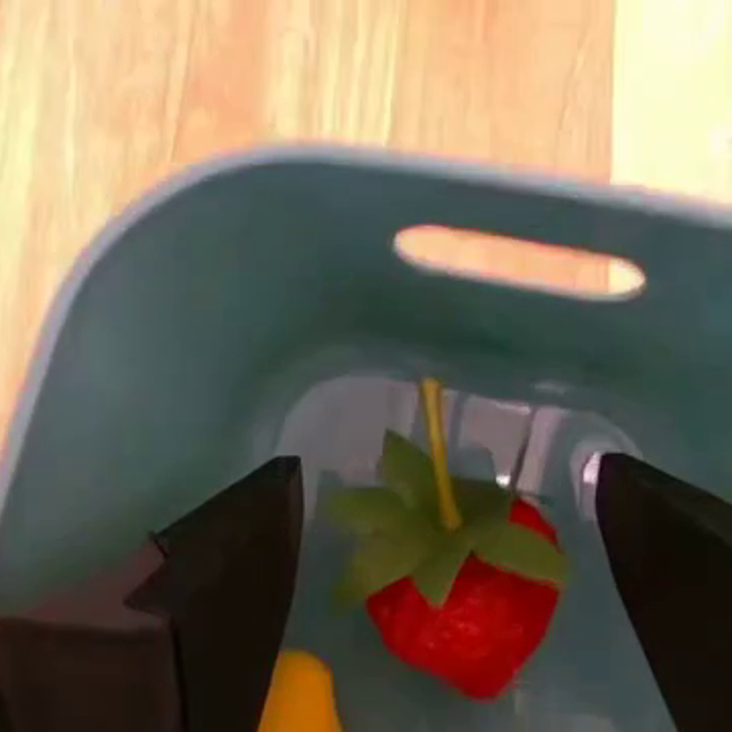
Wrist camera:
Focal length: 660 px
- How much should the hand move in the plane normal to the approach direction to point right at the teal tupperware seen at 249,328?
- 3.4 centimeters left, then 2.3 centimeters up
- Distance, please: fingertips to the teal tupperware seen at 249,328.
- 4.2 centimeters
